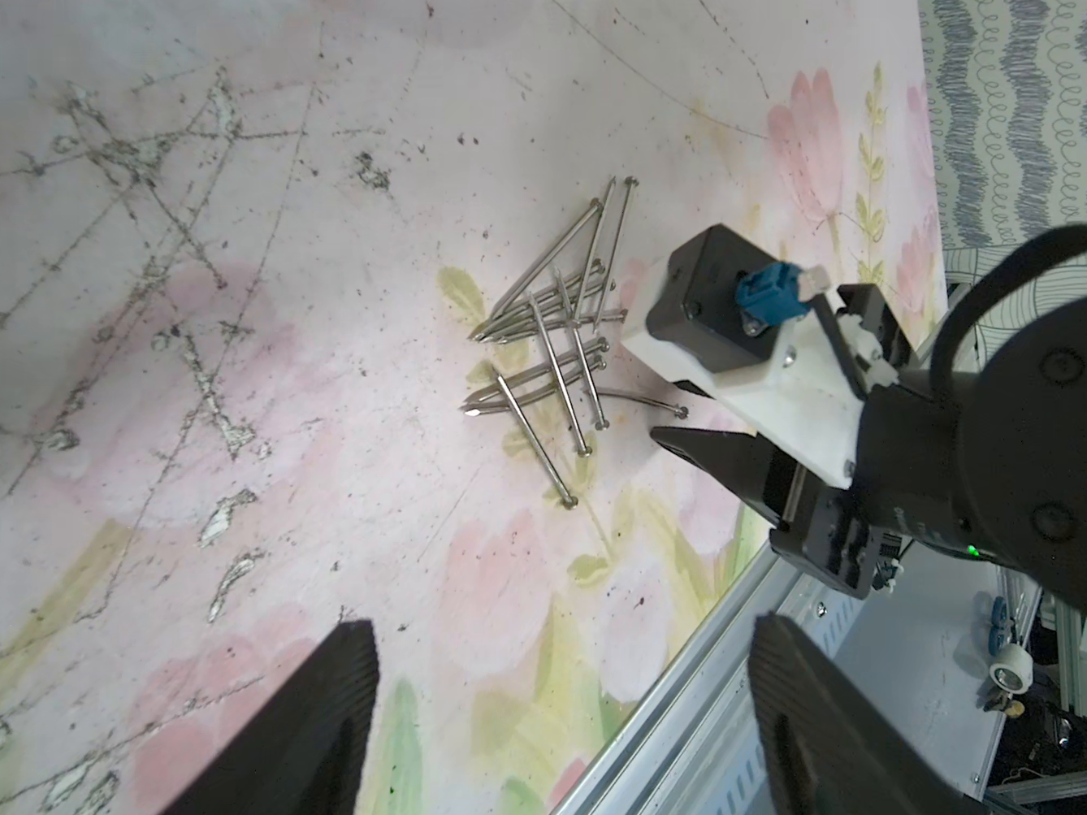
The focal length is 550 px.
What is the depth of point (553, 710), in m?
0.247
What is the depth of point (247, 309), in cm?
16.5
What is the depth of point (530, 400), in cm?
23.2
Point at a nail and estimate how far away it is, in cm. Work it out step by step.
Location: (570, 500)
Endpoints: (495, 378), (573, 507)
Size in pixels = √((573 - 495)² + (507 - 378)²) = 151 px
True size ≈ 6.8 cm
Depth = focal length × true size / size in pixels = 550 × 6.8 / 151 = 24.8 cm
